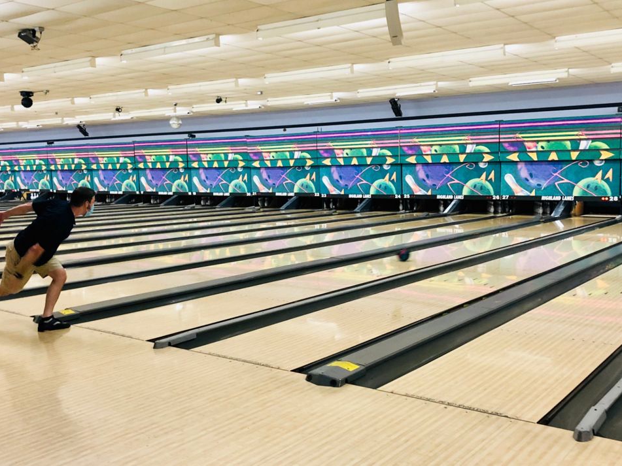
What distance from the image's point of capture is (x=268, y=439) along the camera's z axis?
2.58 meters

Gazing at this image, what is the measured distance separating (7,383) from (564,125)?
39.3ft

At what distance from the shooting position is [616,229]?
34.5 ft

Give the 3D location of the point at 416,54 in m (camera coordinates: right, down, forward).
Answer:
(1.51, -2.55, 9.99)

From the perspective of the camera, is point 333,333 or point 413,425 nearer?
point 413,425

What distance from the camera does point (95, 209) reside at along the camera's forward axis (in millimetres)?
16566

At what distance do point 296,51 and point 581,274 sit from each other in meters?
5.03

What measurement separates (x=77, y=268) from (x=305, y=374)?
14.4ft

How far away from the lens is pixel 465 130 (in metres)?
14.4

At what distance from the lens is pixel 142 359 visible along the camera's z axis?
12.0ft

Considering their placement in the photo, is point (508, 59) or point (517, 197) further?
point (517, 197)

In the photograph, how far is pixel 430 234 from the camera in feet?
33.6

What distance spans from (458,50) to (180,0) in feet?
14.6

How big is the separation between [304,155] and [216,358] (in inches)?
518

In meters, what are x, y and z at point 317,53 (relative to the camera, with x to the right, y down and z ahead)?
(0.09, -2.49, 9.66)

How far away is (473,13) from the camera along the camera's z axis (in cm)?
735

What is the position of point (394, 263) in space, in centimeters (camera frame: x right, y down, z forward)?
(86, 32, 722)

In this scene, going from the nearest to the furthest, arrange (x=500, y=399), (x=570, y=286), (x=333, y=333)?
(x=500, y=399) → (x=333, y=333) → (x=570, y=286)

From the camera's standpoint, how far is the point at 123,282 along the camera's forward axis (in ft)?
20.2

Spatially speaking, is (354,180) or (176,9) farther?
(354,180)

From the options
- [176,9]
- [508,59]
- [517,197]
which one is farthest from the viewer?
[517,197]

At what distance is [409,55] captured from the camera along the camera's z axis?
1007cm

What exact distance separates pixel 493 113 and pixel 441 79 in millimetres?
2529
